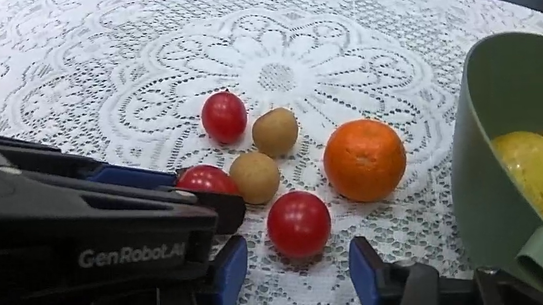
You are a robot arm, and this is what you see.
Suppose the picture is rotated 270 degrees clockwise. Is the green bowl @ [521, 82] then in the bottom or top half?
top

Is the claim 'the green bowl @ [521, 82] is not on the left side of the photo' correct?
yes

